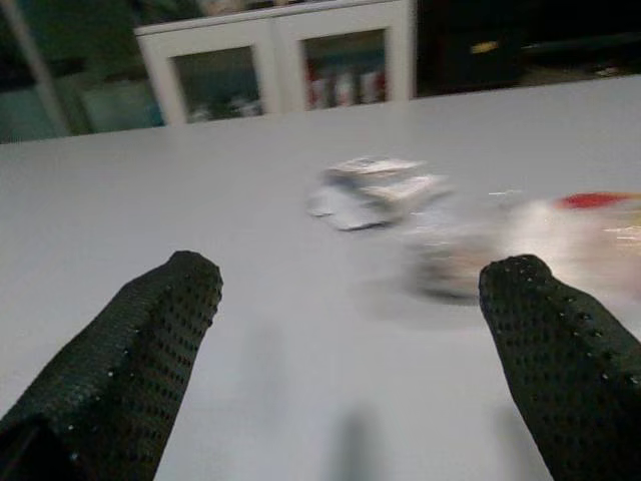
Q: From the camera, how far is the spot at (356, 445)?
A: 20 centimetres or so.
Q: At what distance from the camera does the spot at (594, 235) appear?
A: It's about 27 centimetres away.
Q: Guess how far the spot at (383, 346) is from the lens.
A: About 25 centimetres.
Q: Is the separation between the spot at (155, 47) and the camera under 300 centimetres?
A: Yes.
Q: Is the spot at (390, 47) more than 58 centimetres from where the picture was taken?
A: Yes.
